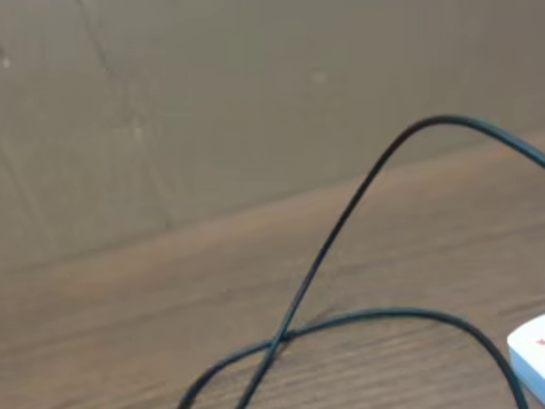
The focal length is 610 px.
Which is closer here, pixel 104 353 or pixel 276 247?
pixel 104 353

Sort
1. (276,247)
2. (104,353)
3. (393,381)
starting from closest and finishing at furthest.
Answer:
(393,381) → (104,353) → (276,247)

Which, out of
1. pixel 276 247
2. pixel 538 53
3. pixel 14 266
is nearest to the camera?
pixel 276 247

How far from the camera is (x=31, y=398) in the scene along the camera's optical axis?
451 mm

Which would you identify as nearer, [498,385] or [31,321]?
[498,385]

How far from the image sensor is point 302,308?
45.1 cm

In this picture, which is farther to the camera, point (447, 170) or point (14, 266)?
point (14, 266)

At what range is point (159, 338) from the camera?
473 millimetres

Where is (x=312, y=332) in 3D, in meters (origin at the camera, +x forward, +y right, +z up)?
(0.422, 0.026, -0.088)

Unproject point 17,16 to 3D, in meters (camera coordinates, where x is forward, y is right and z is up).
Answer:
(0.582, -0.249, 0.184)

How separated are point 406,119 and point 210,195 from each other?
212mm

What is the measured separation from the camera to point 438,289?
1.392 ft

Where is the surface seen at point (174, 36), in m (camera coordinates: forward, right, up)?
(0.587, -0.095, 0.161)

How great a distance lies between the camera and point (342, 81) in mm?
602

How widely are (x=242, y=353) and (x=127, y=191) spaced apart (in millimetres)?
291

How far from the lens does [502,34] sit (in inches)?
22.94

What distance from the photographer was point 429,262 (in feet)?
1.493

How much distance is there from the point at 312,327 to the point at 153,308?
0.526 ft

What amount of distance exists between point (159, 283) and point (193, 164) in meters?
0.142

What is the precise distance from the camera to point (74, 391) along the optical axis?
1.457 feet

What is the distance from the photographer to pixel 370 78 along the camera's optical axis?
60.0 centimetres

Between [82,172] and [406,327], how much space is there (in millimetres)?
397

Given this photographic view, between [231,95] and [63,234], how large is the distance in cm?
24.9
